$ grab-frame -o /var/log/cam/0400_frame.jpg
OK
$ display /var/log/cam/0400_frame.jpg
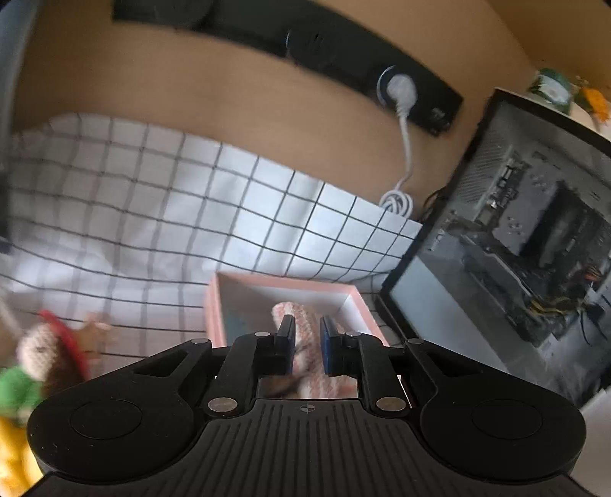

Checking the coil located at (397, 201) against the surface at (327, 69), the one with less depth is the surface at (327, 69).
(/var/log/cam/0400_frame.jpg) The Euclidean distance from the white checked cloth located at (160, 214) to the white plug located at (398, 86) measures 32.2 cm.
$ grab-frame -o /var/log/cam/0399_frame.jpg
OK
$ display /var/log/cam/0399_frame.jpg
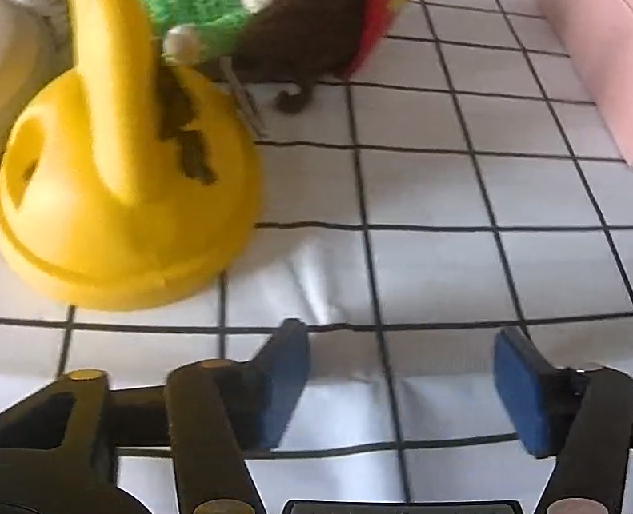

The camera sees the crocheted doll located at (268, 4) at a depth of 20.2 cm.
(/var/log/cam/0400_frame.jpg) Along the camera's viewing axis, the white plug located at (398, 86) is 29.1 cm out.
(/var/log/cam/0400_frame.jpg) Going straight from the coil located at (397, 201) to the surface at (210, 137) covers 28.3 cm.
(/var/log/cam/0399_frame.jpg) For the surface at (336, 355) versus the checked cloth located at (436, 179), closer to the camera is the surface at (336, 355).
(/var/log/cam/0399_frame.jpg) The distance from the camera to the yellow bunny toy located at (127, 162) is 14.1 cm.
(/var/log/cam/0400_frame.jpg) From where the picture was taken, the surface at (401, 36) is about 28.7 cm away.
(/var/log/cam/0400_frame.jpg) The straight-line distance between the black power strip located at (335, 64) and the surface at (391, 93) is 7.6 cm.
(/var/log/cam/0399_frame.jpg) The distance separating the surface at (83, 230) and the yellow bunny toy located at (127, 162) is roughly 2.7 cm.
